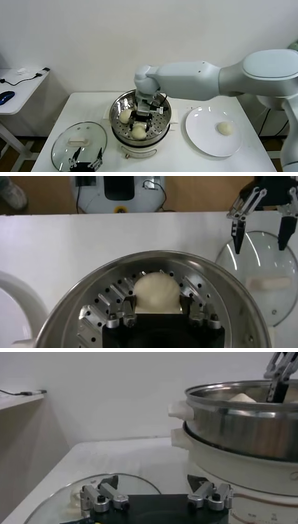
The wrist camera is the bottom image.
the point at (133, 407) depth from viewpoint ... 0.664 meters
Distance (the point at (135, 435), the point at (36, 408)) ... 0.407 meters
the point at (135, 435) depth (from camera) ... 0.707 meters
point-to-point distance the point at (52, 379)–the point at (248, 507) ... 0.701 meters
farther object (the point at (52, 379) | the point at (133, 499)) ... The point at (52, 379)
